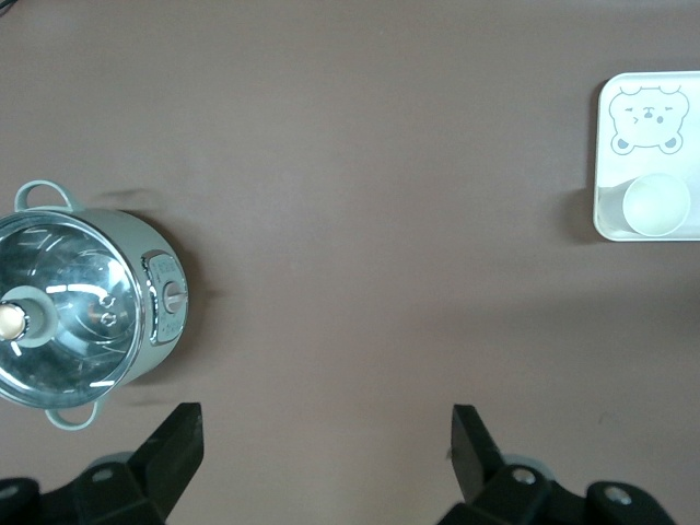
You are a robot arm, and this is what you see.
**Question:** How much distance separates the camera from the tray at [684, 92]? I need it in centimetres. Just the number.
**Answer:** 55.9

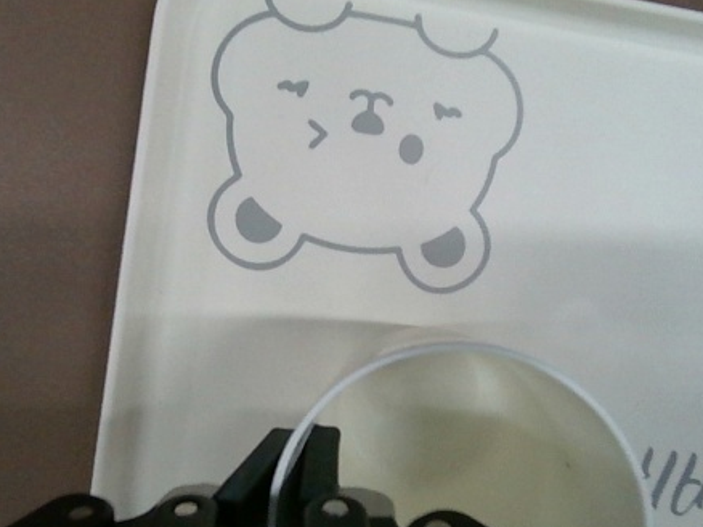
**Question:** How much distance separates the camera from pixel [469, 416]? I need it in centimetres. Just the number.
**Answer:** 20.7

